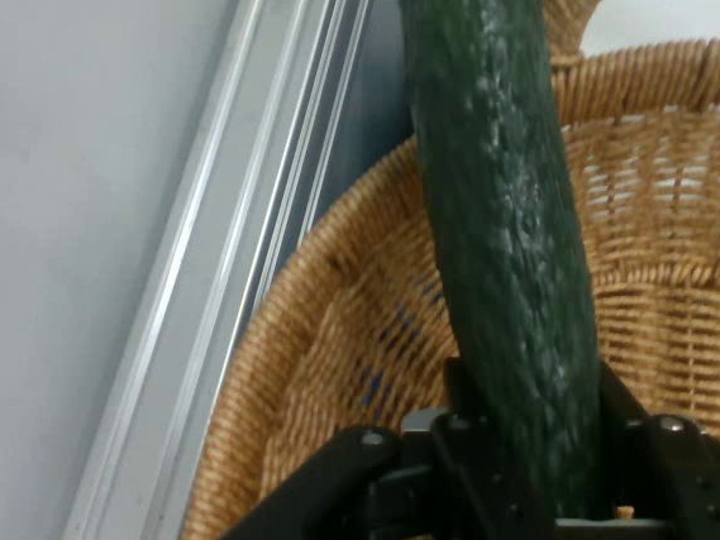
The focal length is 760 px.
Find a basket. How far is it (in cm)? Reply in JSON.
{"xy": [687, 132], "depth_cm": 24.9}
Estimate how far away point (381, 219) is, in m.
0.242
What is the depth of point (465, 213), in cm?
14.7
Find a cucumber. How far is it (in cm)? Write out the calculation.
Position in the image: (499, 200)
Edges: (435, 248), (579, 225)
Apparent span = √((579 - 435)² + (248 - 225)²) = 146 px
True span ≈ 2.9 cm
Depth = focal length · true span / apparent span = 760 · 2.9 / 146 = 15.1 cm
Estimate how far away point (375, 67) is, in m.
0.373
